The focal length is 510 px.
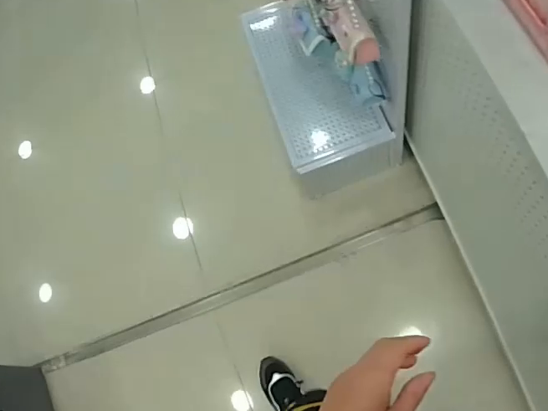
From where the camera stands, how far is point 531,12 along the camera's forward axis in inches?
23.59

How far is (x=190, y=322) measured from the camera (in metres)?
1.573

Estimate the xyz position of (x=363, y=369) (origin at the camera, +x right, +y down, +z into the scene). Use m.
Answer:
(0.073, 0.139, 0.412)

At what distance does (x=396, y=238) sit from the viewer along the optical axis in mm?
1437

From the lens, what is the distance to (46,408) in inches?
61.78

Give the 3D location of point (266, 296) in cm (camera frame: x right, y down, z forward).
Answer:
(-2.7, 26.8, 151.4)

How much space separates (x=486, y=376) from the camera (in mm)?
1263

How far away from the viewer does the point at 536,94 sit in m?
0.608

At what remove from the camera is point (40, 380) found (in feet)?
5.294

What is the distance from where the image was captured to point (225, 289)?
1.591m

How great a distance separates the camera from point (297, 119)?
4.733ft
